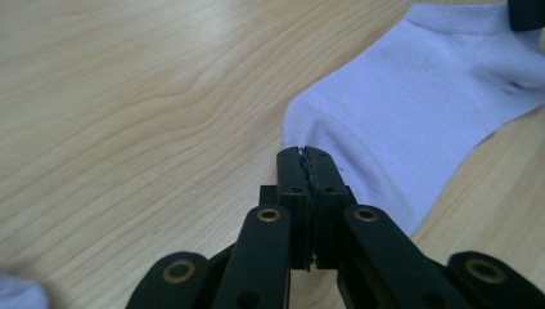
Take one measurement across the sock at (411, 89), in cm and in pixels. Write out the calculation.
Actual span ≈ 8.7 cm
Edge pixels: (370, 47), (470, 149)
Span in the image = √((470 − 370)² + (149 − 47)²) = 143 px
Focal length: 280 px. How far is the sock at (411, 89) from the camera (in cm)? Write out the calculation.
Distance from the camera = focal length × actual span / span in the image = 280 × 8.7 / 143 = 17.0 cm
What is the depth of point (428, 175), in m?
0.14
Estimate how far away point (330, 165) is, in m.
0.10
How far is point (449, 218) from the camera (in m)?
0.14
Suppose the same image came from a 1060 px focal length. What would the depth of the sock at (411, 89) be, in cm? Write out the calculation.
Distance from the camera = focal length × actual span / span in the image = 1060 × 8.7 / 143 = 64.5 cm
